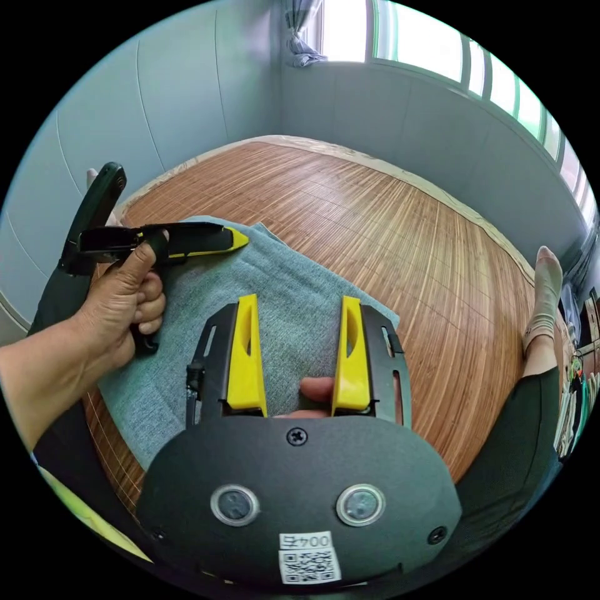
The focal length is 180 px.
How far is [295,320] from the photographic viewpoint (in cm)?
18.1

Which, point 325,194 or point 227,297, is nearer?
point 227,297

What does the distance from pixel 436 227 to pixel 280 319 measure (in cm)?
43.4

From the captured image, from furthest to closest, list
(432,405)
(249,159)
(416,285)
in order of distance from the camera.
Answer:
(249,159) > (416,285) > (432,405)

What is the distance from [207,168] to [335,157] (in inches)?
19.15

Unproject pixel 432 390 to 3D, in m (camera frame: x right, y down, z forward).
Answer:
(0.174, 0.113, 0.176)

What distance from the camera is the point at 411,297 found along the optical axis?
24.2 cm

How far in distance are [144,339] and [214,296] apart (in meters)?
0.107

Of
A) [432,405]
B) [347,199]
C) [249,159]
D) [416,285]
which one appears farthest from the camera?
[249,159]

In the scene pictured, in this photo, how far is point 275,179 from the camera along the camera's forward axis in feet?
1.359

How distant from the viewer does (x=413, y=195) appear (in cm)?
39.9

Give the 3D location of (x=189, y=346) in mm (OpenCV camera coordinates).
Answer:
(-125, 47, 170)

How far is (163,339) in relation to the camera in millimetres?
174

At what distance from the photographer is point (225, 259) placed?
21.7 centimetres

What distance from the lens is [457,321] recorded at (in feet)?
0.723

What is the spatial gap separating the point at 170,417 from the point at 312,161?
72.7cm

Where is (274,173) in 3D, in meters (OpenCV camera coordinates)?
(-0.080, -0.391, 0.435)

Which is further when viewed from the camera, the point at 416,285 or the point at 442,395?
the point at 416,285

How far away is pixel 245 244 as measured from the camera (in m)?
0.227

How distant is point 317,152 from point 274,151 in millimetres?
174

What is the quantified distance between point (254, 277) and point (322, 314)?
3.63 inches

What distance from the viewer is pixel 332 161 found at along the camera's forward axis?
490 mm
